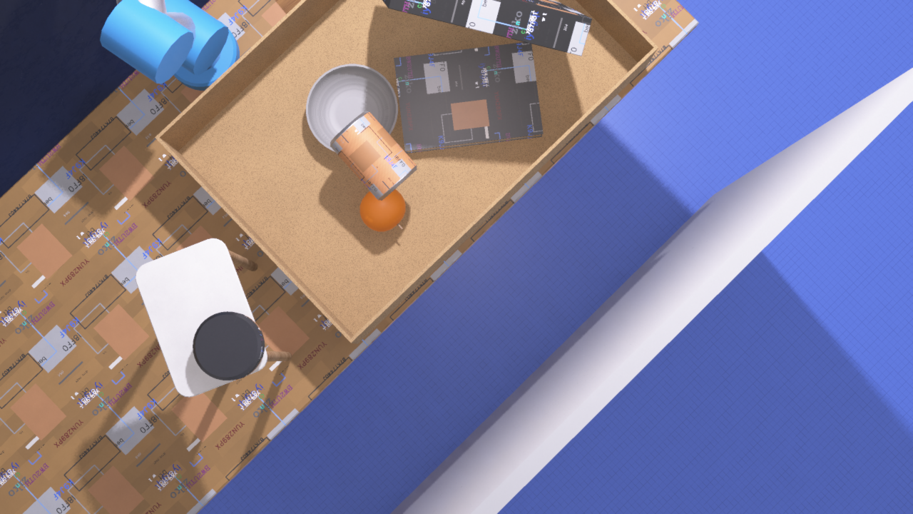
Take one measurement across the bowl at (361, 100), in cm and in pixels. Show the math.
Physical span ≈ 13.4 cm
Endpoints: (307, 117), (394, 91)
Span in the image = √((394 − 307)² + (117 − 91)²) = 91 px
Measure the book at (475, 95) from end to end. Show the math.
Physical span ≈ 20.6 cm
Endpoints: (399, 105), (536, 88)
Span in the image = √((536 − 399)² + (105 − 88)²) = 138 px
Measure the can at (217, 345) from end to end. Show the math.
Physical span ≈ 8.8 cm
Endpoints: (192, 345), (264, 345)
Span in the image = 264 − 192 = 72 px
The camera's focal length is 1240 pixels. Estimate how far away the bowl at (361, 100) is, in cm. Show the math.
Depth = focal length × physical span / span in the image = 1240 × 13.4 / 91 = 182.6 cm
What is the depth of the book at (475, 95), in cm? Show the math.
Depth = focal length × physical span / span in the image = 1240 × 20.6 / 138 = 185.1 cm
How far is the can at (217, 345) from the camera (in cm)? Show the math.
Depth = focal length × physical span / span in the image = 1240 × 8.8 / 72 = 151.6 cm
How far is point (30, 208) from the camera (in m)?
1.851
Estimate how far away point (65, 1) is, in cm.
207.9
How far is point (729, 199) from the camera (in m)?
2.119
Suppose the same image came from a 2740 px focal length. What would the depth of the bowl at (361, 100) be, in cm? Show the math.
Depth = focal length × physical span / span in the image = 2740 × 13.4 / 91 = 403.5 cm
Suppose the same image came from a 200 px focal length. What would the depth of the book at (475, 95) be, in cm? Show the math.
Depth = focal length × physical span / span in the image = 200 × 20.6 / 138 = 29.9 cm
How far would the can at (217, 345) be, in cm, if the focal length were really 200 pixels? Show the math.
Depth = focal length × physical span / span in the image = 200 × 8.8 / 72 = 24.4 cm
